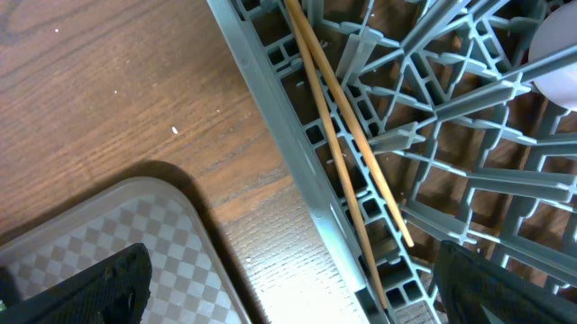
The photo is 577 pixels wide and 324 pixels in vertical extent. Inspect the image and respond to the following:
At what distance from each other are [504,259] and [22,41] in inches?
17.04

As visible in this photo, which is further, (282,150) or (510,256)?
(510,256)

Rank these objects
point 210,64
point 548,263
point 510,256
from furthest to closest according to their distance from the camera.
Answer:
point 210,64, point 510,256, point 548,263

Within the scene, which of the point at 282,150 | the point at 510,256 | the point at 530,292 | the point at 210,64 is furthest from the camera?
the point at 210,64

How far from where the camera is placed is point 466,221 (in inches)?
7.89

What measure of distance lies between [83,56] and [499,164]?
357 millimetres

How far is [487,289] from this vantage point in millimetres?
71

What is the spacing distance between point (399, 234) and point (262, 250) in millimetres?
108

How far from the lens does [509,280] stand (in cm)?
6.7

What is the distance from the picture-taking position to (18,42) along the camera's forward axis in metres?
0.26

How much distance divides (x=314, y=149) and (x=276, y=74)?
0.197ft

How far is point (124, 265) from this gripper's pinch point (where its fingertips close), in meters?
0.05

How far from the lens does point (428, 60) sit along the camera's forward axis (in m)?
0.22

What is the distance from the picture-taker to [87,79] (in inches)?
10.02

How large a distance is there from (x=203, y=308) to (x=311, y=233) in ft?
0.36

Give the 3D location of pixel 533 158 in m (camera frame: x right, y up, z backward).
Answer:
(0.176, 0.001, -0.207)

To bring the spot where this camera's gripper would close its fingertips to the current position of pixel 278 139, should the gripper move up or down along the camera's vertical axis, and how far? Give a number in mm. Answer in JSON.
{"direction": "up", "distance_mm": 45}

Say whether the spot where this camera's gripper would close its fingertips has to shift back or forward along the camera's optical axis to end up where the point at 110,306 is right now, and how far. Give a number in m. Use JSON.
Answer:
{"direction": "back", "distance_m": 0.018}

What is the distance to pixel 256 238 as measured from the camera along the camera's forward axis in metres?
0.24

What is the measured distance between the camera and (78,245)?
0.826 ft

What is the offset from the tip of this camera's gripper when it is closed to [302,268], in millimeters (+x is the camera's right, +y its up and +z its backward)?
(14, -53, -143)

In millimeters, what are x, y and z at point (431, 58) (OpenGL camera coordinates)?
(106, 74, -212)

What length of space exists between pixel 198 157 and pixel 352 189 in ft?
0.42

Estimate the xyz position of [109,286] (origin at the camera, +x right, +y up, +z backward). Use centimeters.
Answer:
(-4.5, -3.2, -7.4)

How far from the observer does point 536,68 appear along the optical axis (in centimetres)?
17.4

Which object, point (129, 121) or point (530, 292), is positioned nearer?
point (530, 292)

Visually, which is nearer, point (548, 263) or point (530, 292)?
point (530, 292)
